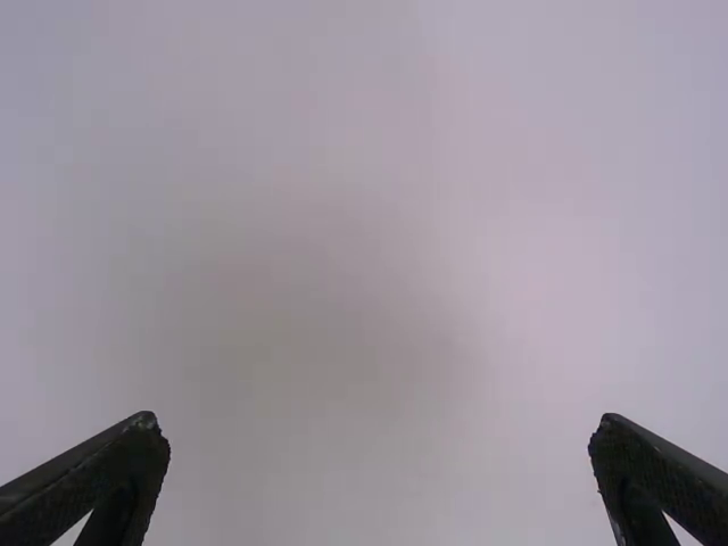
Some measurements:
**How far is the surface at <693, 237> from the surface at <287, 97>, in cm? Don't use digits.**
Nineteen centimetres.

**Camera-to-surface at <414, 371> range, in cm? Don't use digits.**
Twenty-one centimetres.

**Depth to the surface at <287, 97>, please. In cm, please. Don't use digits.**
Twenty centimetres.

**Could you work out the distance between the surface at <700, 232> and the surface at <248, 457>, in cm? Don't use digits.**
Twenty-three centimetres.

**Estimate the distance from the camera to the surface at <606, 337>. In cm, please. Don't use digits.**
Twenty centimetres.

